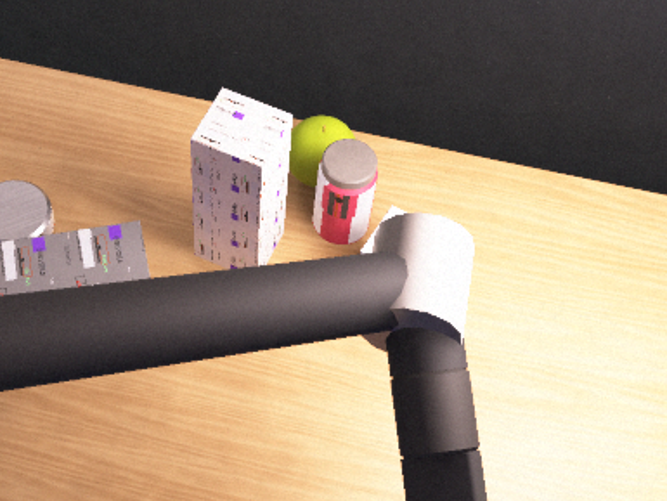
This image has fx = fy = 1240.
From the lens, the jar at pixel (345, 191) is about 1.28 metres away.
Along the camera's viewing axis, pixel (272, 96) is 1.99 metres out.
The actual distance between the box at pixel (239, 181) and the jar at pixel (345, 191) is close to 0.14 metres.
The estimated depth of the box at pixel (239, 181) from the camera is 1.19 metres.
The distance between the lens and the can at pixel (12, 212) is 1.32 metres.
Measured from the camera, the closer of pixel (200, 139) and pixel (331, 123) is pixel (200, 139).
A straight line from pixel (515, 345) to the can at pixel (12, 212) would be 0.55 metres long.
